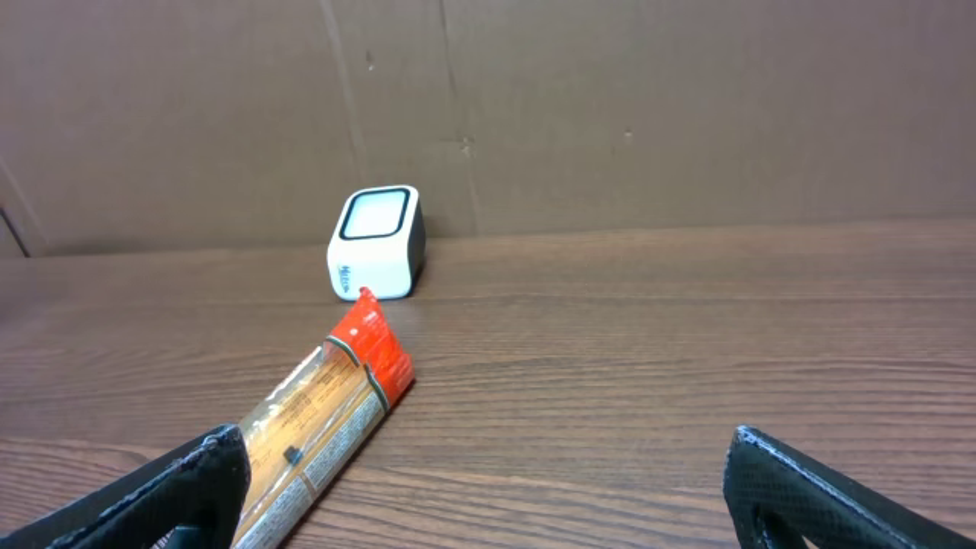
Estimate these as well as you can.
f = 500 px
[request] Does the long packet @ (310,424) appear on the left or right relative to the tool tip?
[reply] Looks like left.
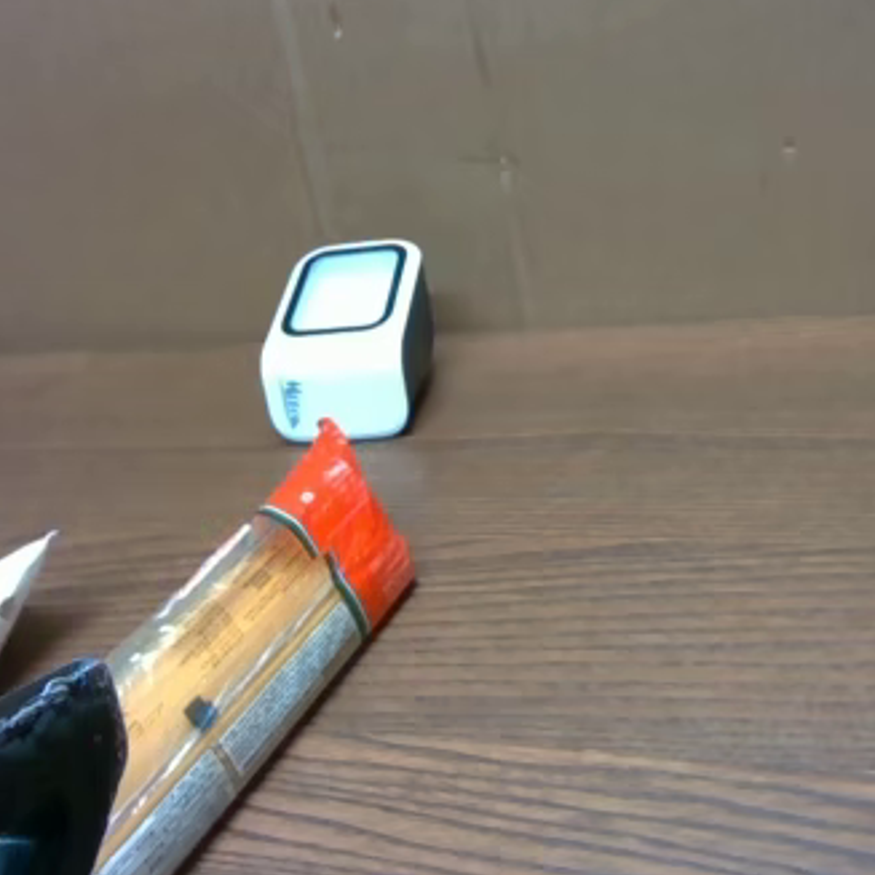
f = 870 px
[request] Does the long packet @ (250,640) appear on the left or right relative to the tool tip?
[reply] Looks like left.
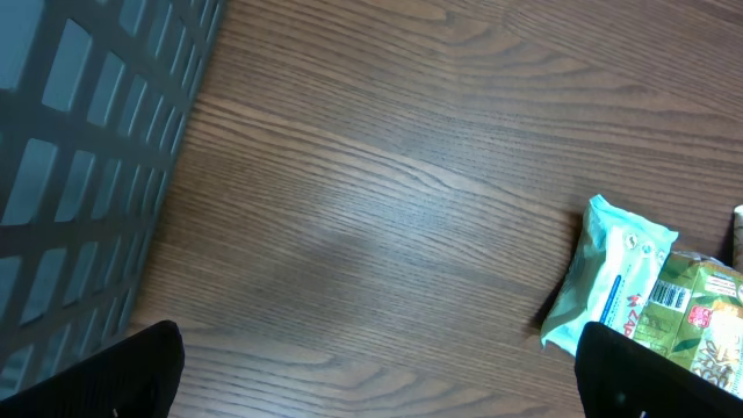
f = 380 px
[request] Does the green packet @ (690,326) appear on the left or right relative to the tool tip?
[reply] Looks like right.
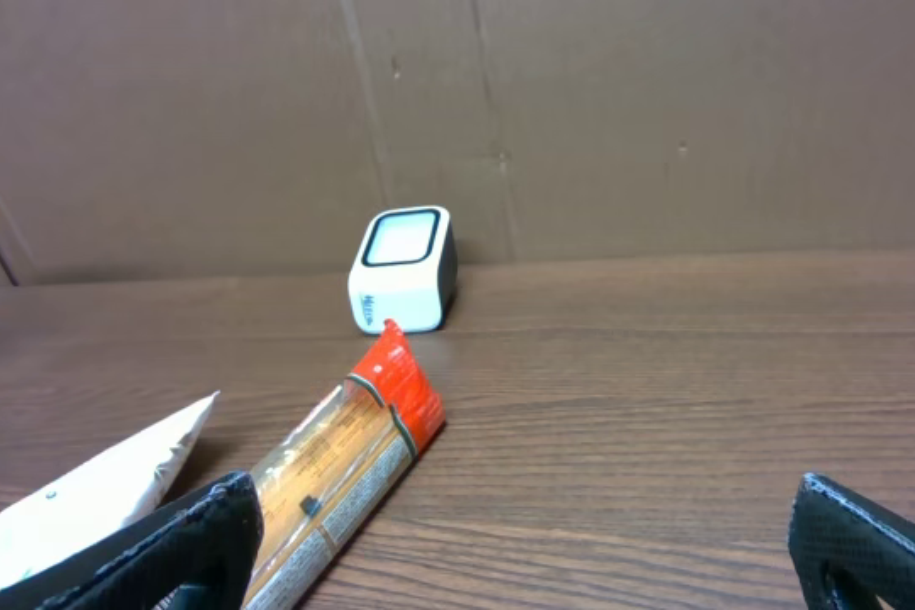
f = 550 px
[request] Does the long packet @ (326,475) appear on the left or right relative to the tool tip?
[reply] Looks like left.
